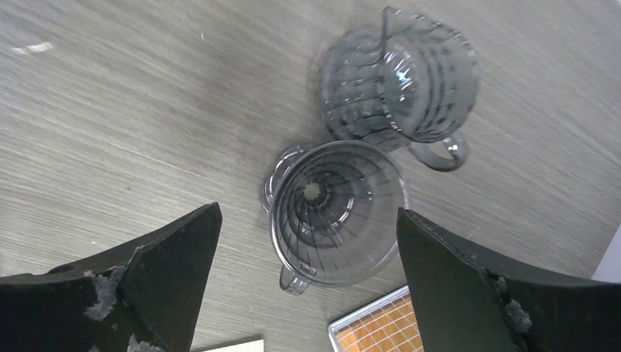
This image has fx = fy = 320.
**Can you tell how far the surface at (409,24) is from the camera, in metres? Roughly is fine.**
0.20 metres

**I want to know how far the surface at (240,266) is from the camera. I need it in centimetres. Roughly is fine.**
29 centimetres

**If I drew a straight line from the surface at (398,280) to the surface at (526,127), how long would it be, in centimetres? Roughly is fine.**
23 centimetres

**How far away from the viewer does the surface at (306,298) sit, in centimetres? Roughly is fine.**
32 centimetres

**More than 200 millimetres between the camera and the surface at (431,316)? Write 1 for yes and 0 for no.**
0

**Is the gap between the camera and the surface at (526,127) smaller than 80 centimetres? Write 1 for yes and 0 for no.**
1

